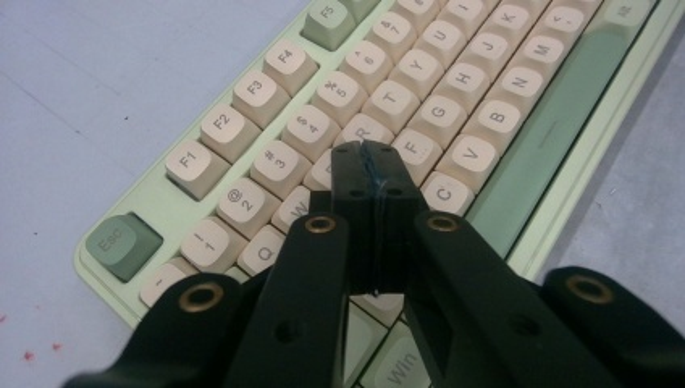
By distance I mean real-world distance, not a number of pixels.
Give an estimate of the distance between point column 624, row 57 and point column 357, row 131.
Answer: roughly 4.6 in
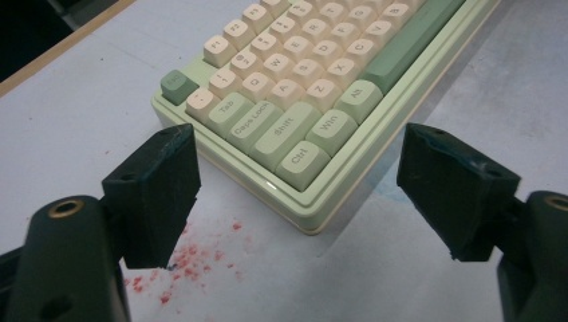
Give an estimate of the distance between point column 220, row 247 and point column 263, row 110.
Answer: roughly 3.0 in
